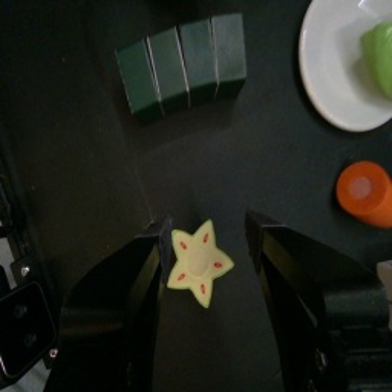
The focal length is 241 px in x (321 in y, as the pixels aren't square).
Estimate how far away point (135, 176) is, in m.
0.215
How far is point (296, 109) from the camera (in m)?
0.215
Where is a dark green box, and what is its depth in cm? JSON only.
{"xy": [184, 61], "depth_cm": 17.5}
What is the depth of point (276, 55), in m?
0.215
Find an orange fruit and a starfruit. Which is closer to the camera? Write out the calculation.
Orange fruit: at (365, 192), depth: about 19.8 cm
Starfruit: at (198, 261), depth: about 17.8 cm
Comparison: 17.8 < 19.8
Answer: starfruit
